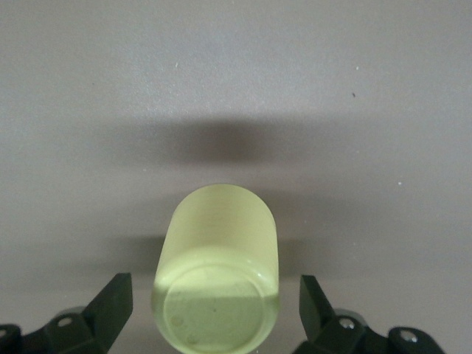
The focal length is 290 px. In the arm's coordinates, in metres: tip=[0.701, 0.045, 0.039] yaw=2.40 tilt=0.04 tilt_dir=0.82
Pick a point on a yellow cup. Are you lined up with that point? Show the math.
Yellow cup: pixel (215, 302)
Where the gripper would land: (219, 282)
Gap right in the image ≈ 0.001 m
Gap up in the image ≈ 0.015 m, after correcting for the viewing angle (in raw pixels, the point is below the landing spot)
Image right, in the arm's axes = (cos(yaw), sin(yaw)) = (cos(2.40), sin(2.40)) = (-0.737, 0.675)
Image up, in the arm's axes = (-sin(yaw), cos(yaw)) = (-0.675, -0.737)
Move = gap right · image right + gap up · image up = 0.001 · (-0.737, 0.675) + 0.015 · (-0.675, -0.737) = (-0.011, -0.010) m
Target = tip + move = (0.701, 0.045) + (-0.011, -0.010) = (0.690, 0.035) m
Distance to move = √((-0.011)² + (-0.010)²) = 0.015 m
Lined up (within 0.02 m)? 0.015 < 0.02, so yes
